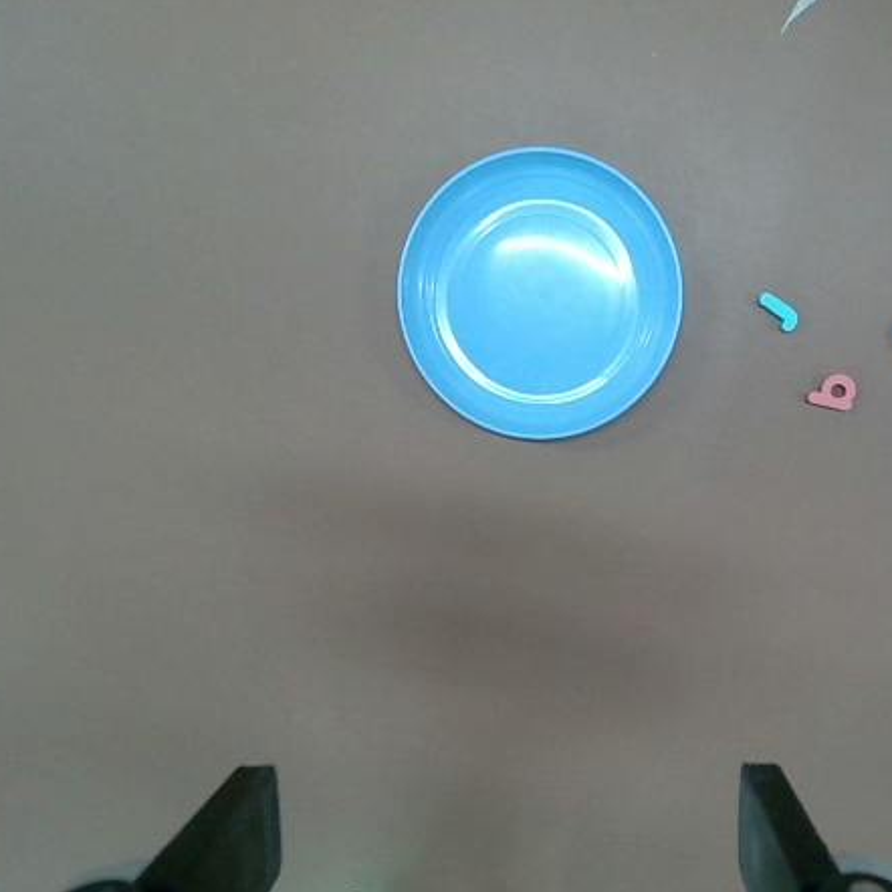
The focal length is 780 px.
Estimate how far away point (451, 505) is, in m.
0.593
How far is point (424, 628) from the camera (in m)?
0.612
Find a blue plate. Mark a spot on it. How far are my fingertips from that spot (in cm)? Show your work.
Where the fingertips would meet: at (512, 780), depth ≈ 16.4 cm
Blue plate: at (539, 275), depth ≈ 55.5 cm
Forward = object depth - fingertip depth = 55.5 - 16.4 = 39.1 cm
Right of the fingertips ≈ -0.5 cm
Down from the fingertips ≈ -21.1 cm
Total distance = sqrt(forward^2 + right^2 + down^2) = sqrt(39.1^2 + (-0.5)^2 + (-21.1)^2) = 44.4 cm
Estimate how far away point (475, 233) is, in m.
0.548
